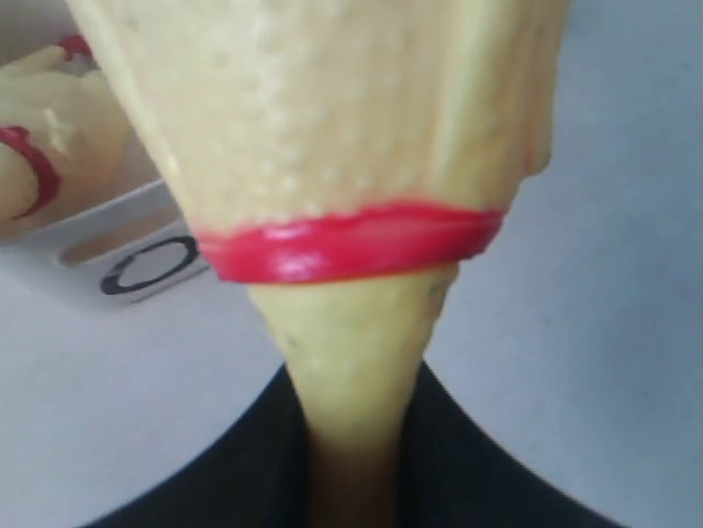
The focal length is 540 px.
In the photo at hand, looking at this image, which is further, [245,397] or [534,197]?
[534,197]

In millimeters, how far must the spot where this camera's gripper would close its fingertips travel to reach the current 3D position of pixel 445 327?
276

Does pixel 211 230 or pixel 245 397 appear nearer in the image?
pixel 211 230

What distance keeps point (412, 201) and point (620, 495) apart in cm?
36.0

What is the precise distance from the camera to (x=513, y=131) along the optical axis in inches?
3.27

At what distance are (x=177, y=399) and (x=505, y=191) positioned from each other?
0.32m

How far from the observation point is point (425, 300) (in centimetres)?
8.7

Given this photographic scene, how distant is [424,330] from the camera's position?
0.296 ft

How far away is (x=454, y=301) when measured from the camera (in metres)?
0.39

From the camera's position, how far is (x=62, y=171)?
0.28 metres

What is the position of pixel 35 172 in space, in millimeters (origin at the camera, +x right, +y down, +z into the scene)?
(-156, -33, 271)

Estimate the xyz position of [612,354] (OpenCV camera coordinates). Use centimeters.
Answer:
(18.6, 8.1, 38.6)

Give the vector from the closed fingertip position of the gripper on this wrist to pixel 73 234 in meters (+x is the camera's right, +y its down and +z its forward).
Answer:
(-0.131, -0.034, 0.134)

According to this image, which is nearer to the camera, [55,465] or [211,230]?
[211,230]

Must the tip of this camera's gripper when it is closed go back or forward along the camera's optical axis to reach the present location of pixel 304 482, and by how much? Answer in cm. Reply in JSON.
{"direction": "back", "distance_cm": 3.0}

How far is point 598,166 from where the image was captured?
445 mm

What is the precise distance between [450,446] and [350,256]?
31 mm

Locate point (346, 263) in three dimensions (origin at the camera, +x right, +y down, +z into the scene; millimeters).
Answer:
(0, 4, 78)

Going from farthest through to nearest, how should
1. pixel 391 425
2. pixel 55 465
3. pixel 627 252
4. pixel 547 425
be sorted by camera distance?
pixel 627 252
pixel 547 425
pixel 55 465
pixel 391 425

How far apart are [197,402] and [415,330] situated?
0.30m

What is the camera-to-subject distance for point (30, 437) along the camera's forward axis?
1.122 ft

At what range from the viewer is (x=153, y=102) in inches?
3.14

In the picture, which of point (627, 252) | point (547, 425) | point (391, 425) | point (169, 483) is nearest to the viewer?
point (169, 483)

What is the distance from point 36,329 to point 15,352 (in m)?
0.02

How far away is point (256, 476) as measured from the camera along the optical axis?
7.0 cm

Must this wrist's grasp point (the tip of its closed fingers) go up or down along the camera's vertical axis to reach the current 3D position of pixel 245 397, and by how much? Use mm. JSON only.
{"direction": "down", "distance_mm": 73}

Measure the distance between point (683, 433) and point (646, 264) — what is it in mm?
121
